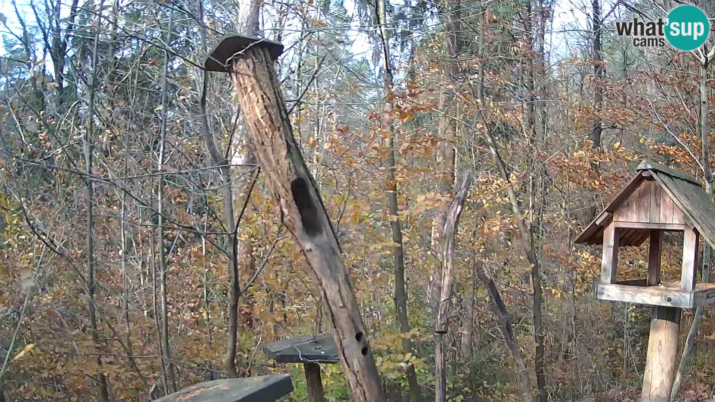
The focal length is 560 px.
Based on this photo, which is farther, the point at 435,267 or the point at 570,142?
the point at 570,142

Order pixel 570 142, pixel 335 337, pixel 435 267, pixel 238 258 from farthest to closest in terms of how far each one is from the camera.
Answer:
pixel 570 142, pixel 435 267, pixel 238 258, pixel 335 337

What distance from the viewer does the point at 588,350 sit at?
7914mm

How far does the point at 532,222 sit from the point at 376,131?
2.50 meters

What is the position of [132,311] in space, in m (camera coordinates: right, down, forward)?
(-2.15, 1.06, 5.39)

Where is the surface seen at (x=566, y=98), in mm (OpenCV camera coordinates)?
(3051, -1505, 8219)

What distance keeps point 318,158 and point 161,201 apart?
1492mm

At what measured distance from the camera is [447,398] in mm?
7039

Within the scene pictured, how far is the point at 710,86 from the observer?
6.78m

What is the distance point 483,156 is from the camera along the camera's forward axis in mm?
7742

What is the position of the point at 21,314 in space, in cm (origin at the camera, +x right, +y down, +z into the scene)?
(-229, 78, 383)

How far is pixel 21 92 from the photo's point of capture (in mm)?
5035

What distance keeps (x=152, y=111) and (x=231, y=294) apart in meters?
3.20

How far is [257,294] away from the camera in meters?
5.63

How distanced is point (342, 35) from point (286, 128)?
9.92 ft

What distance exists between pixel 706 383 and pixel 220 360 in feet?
21.3

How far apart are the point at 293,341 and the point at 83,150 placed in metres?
2.51

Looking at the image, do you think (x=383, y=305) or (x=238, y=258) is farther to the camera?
(x=383, y=305)

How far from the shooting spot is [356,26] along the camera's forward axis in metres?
3.58

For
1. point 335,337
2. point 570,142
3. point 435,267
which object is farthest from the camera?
point 570,142

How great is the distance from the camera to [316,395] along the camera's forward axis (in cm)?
402

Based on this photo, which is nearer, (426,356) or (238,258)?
(238,258)

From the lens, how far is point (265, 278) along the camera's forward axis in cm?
542
